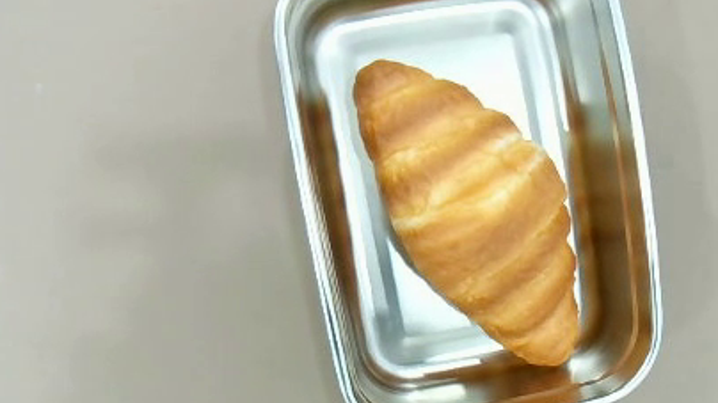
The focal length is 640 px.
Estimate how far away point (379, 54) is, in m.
0.269
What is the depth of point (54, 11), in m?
0.257
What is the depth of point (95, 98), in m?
0.267
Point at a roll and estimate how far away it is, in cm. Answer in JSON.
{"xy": [470, 208], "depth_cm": 24.9}
